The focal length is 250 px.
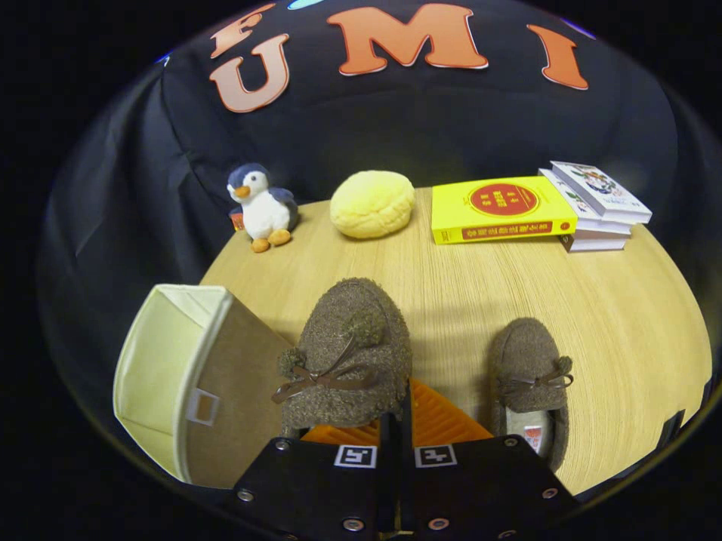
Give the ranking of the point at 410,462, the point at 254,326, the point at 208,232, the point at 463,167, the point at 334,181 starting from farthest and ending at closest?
the point at 208,232, the point at 334,181, the point at 463,167, the point at 254,326, the point at 410,462

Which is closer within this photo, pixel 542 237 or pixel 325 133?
pixel 542 237

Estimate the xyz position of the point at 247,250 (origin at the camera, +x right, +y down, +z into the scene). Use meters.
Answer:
(-0.292, -0.059, 0.586)

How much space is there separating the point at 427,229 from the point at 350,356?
1.264 feet

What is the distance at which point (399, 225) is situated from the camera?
45.2cm

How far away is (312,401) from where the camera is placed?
0.323ft

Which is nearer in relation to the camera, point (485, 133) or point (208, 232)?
point (485, 133)

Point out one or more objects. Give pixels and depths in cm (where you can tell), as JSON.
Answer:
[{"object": "cream fabric storage box", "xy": [182, 383]}, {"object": "brown fuzzy shoe", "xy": [530, 387], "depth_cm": 16.0}, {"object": "yellow bun-shaped cushion", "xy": [371, 204], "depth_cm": 41.7}, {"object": "plush penguin", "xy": [262, 207], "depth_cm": 51.5}, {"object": "round pale wooden table", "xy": [482, 300], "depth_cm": 31.1}, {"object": "yellow book", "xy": [501, 210], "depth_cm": 36.9}]

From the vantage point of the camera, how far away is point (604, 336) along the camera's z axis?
0.198m

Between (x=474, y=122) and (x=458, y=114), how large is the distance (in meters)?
0.047

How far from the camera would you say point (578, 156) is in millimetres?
395

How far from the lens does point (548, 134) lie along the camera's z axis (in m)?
0.391

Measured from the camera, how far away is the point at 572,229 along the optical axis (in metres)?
0.297

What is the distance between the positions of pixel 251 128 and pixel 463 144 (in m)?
0.633

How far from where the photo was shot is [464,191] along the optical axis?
1.482ft

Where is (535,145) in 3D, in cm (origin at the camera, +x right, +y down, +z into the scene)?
(41.9, -37.7, 43.0)

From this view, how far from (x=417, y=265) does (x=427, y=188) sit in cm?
29.8

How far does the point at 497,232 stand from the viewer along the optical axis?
1.188 feet
